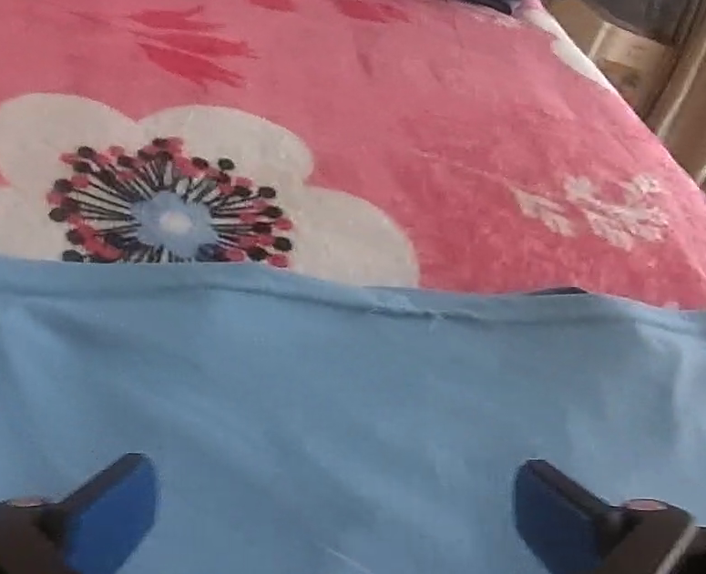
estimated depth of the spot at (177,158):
37.9 cm
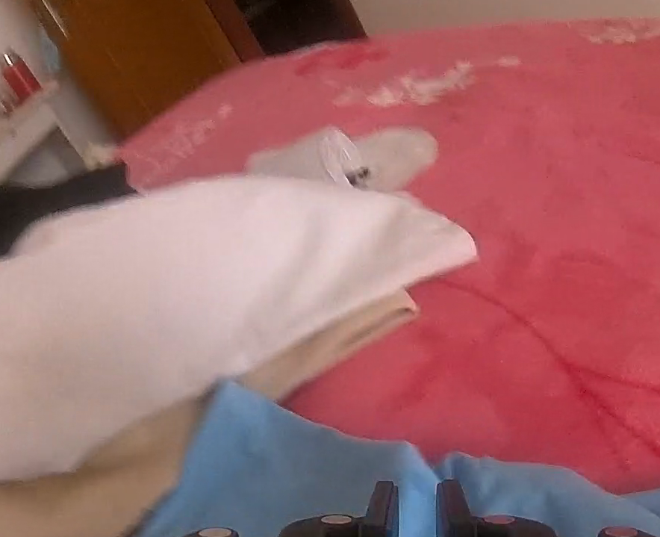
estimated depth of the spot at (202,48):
206.1 cm
